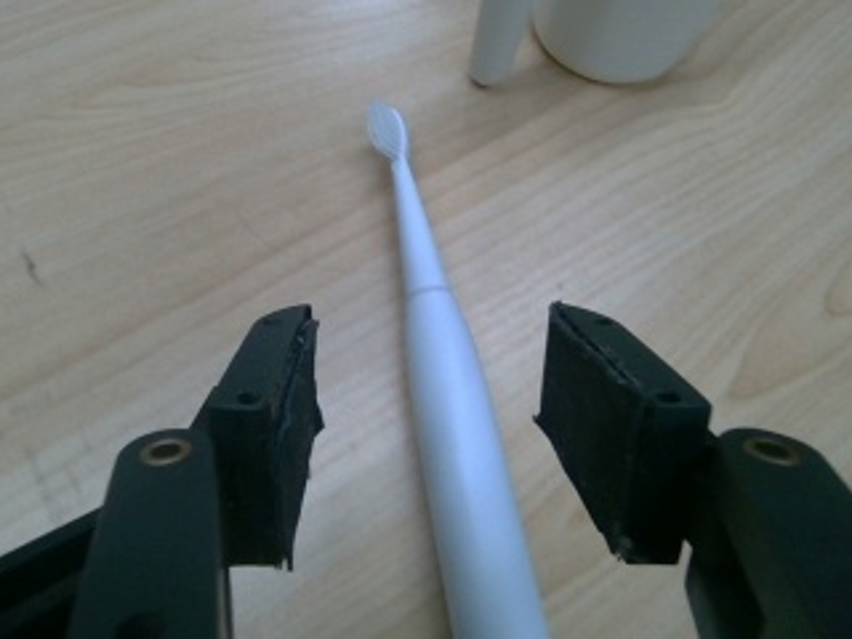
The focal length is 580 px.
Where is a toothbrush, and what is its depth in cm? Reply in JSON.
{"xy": [477, 525], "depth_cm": 15.6}
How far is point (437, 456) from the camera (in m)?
0.17
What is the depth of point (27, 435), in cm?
17.8
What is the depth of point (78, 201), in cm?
21.2
